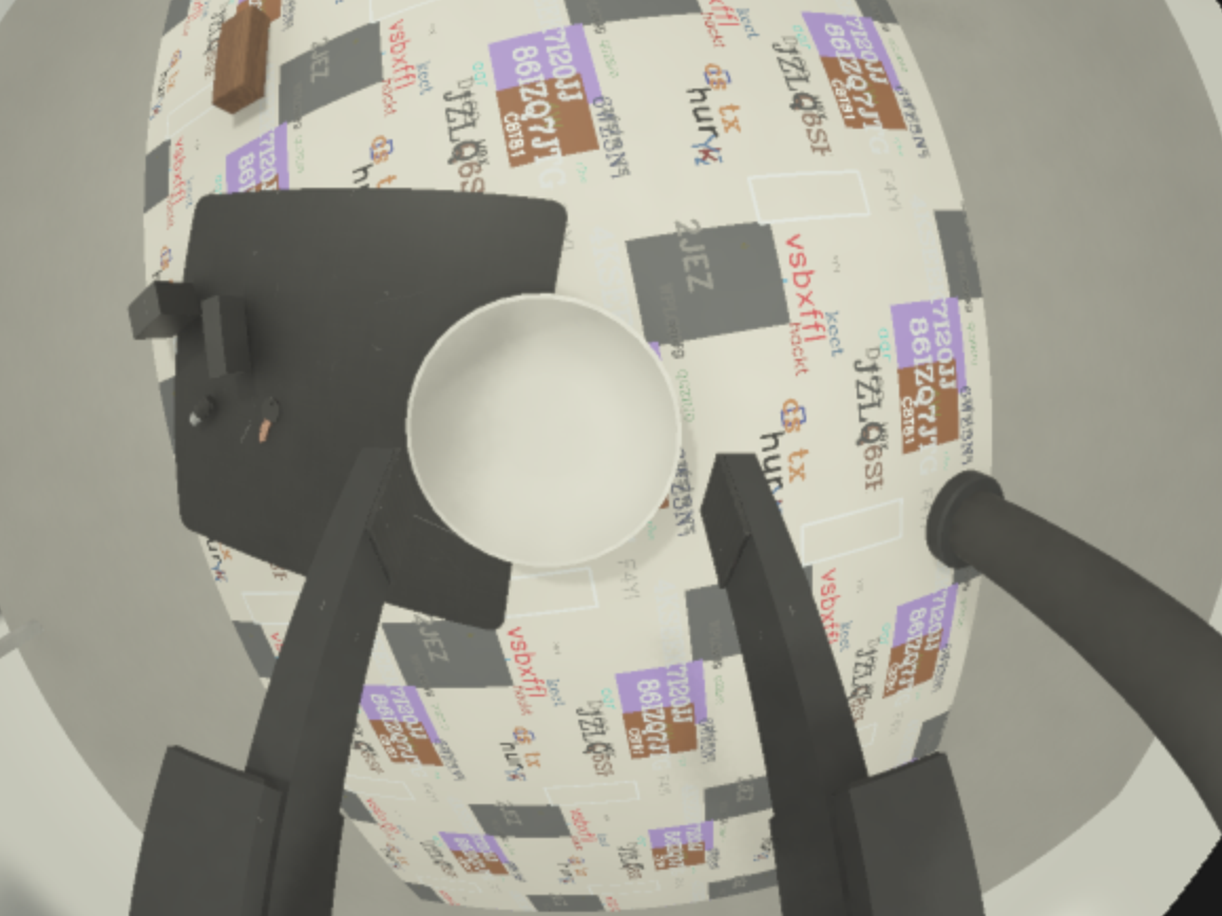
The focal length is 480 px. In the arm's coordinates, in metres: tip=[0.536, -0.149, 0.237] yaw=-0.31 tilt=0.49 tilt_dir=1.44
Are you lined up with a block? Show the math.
Block: at (163, 309)
Going straight down, the gripper lands at: (591, 387)
Offset right in the image ≈ -0.369 m
Offset up in the image ≈ 0.072 m
Image right, in the arm's axes = (cos(yaw), sin(yaw)) = (cos(-0.31), sin(-0.31)) = (0.952, -0.305)
Image up, in the arm's axes = (-sin(yaw), cos(yaw)) = (0.305, 0.952)
Move = offset right · image right + offset up · image up = -0.369 · (0.952, -0.305) + 0.072 · (0.305, 0.952) = (-0.329, 0.181) m
New position = tip + move = (0.536, -0.149) + (-0.329, 0.181) = (0.207, 0.032) m
Distance to move = √((-0.329)² + 0.181²) = 0.376 m
Lined up (within 0.02 m)? 0.376 ≥ 0.02, so no
